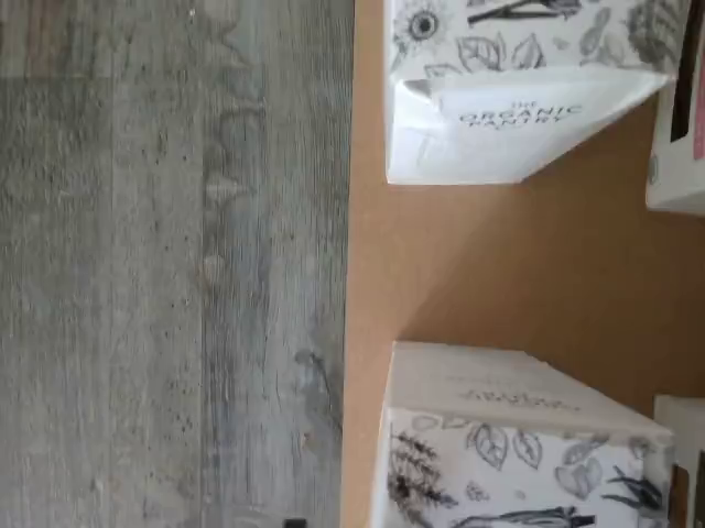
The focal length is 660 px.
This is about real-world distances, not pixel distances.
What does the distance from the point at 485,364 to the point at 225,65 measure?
0.261 m

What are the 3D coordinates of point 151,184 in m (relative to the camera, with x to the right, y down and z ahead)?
(-0.128, -0.056, 0.405)

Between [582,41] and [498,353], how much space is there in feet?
0.588

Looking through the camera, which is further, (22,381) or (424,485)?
(22,381)

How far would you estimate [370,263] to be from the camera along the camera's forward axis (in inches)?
13.14

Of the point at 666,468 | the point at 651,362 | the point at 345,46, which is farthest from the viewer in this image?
the point at 345,46

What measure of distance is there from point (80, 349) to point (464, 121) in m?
0.319

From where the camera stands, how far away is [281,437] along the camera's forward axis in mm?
407

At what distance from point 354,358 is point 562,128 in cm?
18.2

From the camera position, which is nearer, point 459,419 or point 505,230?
point 459,419

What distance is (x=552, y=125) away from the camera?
0.178 metres

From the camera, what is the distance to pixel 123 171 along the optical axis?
0.405m

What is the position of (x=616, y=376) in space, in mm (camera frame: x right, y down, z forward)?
(123, 49, 324)

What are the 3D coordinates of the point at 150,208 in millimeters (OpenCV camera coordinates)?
(-129, -41, 405)

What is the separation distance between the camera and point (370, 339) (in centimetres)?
33.4

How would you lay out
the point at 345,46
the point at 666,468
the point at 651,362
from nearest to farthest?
the point at 666,468, the point at 651,362, the point at 345,46

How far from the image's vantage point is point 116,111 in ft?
1.328

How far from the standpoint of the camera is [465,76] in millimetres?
148

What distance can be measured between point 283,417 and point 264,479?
39 mm

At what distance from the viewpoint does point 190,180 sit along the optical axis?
405mm

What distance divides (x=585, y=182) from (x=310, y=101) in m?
0.172

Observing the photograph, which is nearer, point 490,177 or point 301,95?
point 490,177

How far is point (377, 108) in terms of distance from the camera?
331 mm
